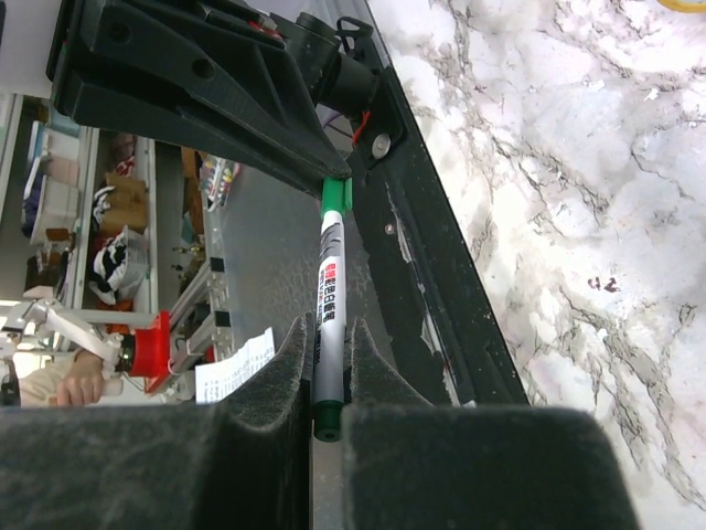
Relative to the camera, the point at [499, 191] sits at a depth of 14.9 in.
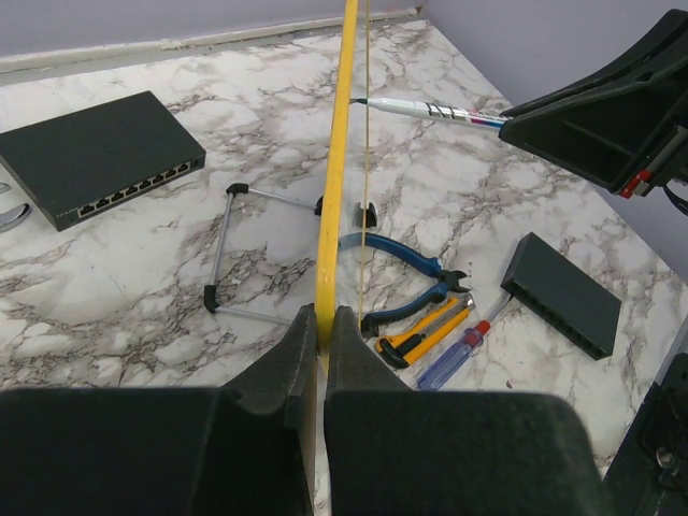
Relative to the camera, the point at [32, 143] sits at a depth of 15.2 in.
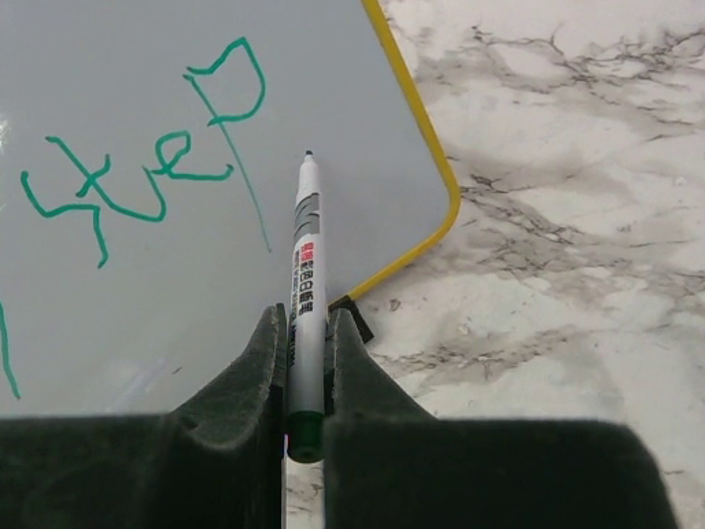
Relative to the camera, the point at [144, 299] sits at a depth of 9.7 in.
